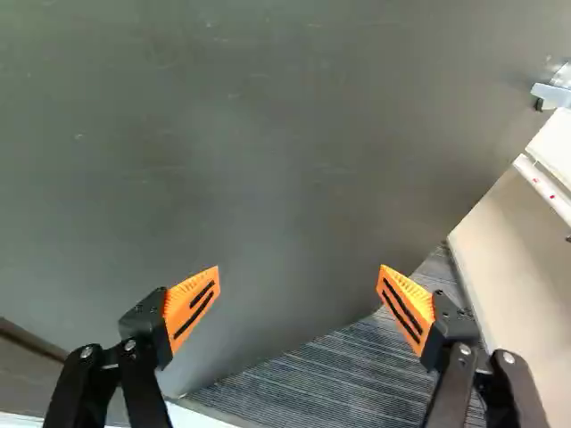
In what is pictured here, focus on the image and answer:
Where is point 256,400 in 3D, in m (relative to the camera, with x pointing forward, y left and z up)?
(0.793, 0.141, -0.673)

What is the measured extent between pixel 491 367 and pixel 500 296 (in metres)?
1.28

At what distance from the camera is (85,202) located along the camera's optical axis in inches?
7.50

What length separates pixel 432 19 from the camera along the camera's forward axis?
0.19 meters

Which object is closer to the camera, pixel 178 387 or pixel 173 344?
pixel 173 344

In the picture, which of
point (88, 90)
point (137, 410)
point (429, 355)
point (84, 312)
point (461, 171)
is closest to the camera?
point (137, 410)

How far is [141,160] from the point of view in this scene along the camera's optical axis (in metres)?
0.18

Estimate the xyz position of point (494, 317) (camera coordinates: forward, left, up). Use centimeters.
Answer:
(97.1, -94.4, -44.4)

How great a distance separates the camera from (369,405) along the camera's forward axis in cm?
80.9

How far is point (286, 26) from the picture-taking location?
0.16 metres

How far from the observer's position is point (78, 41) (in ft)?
0.41

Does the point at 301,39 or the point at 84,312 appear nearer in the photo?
the point at 301,39

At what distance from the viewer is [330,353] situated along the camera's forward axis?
0.92m

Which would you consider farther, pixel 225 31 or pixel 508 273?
pixel 508 273

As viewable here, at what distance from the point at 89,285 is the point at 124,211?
0.13 metres

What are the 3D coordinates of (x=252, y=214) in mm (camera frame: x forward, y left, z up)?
(280, 54, 12)

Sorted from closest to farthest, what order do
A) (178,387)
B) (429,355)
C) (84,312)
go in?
(429,355) → (84,312) → (178,387)

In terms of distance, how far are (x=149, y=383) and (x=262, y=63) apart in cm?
21.5

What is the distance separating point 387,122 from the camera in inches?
10.08

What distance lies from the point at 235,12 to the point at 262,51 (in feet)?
0.09

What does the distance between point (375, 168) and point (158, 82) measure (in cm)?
26.5

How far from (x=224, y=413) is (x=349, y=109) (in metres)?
1.04

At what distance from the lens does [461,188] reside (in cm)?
44.9
